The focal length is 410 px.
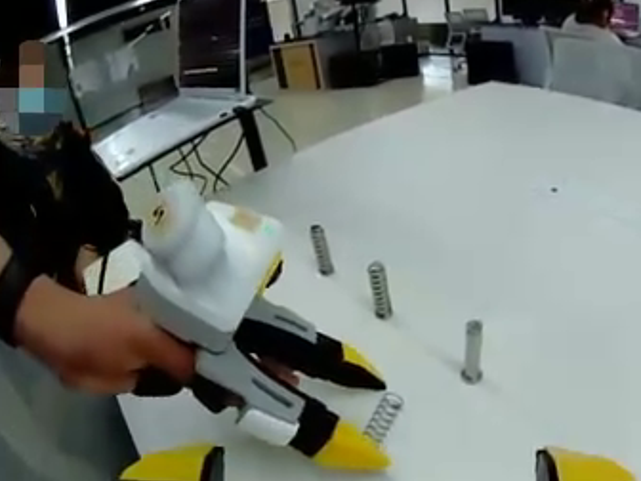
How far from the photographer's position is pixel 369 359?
0.328 m

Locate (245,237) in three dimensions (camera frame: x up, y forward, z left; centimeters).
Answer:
(0.2, 20.6, 3.9)

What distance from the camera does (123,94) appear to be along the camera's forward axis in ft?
16.996

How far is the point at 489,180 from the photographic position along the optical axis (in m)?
0.557

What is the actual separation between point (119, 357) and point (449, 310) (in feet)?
0.921

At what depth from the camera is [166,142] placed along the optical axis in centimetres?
59.9

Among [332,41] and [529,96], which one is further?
[332,41]

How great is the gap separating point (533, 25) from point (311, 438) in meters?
5.290

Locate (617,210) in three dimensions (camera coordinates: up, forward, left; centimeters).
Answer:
(4.9, 42.9, -38.7)

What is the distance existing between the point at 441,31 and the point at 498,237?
5785mm

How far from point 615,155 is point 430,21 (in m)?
5.767

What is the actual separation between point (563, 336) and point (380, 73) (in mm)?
5215

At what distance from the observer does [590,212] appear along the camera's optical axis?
43.7 cm

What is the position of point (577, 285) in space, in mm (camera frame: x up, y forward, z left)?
(-40, 340, -252)

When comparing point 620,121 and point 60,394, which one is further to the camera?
point 620,121

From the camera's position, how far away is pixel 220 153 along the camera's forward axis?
3.424 metres

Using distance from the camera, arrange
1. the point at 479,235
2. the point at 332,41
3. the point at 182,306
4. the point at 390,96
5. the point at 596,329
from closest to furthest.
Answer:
the point at 182,306 < the point at 596,329 < the point at 479,235 < the point at 390,96 < the point at 332,41

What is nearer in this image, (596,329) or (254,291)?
(254,291)

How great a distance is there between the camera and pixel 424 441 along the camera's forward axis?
0.251 meters

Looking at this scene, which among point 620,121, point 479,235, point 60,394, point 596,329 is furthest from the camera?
point 620,121

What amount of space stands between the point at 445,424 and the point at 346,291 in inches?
7.29

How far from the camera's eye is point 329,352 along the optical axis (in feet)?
0.922

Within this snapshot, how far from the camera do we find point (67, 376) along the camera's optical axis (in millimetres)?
199
